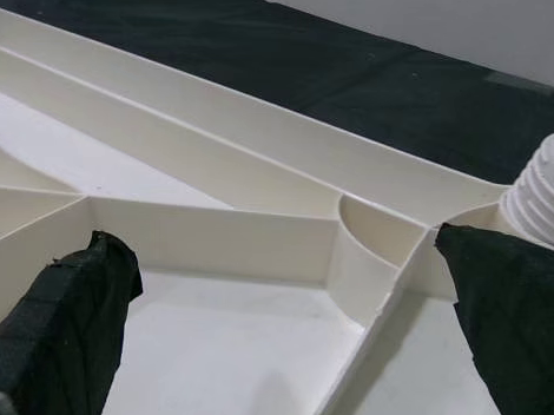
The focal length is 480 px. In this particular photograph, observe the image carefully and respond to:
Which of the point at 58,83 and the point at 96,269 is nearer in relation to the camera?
the point at 96,269

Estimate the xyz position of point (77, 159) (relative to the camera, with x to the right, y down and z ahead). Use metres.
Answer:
(-0.115, -0.028, 0.270)

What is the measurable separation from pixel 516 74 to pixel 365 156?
1.061 ft

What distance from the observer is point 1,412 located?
0.056m

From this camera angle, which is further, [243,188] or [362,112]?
[362,112]

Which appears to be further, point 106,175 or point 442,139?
point 442,139

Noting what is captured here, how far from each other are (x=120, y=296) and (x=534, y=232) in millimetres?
170

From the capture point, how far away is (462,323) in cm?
9.7

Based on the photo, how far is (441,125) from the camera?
15.03 inches

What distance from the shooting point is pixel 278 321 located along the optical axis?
18.7 centimetres

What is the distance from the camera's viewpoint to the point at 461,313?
9.7 centimetres

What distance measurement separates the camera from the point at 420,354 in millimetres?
172

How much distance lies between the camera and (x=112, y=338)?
0.280ft

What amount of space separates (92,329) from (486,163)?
31.1cm

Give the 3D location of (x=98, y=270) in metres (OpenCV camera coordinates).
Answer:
(-0.031, 0.011, 0.082)

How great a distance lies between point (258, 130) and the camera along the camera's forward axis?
27.8 centimetres

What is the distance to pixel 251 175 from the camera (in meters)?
0.239

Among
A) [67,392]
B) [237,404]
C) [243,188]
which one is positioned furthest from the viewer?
[243,188]

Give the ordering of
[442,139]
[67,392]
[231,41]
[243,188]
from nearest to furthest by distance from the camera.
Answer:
[67,392], [243,188], [442,139], [231,41]

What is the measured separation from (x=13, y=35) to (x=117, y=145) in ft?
0.606

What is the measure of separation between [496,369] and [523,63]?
0.475m

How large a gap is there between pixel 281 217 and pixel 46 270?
0.401ft

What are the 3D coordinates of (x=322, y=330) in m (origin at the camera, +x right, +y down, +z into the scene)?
(0.017, 0.047, 0.186)
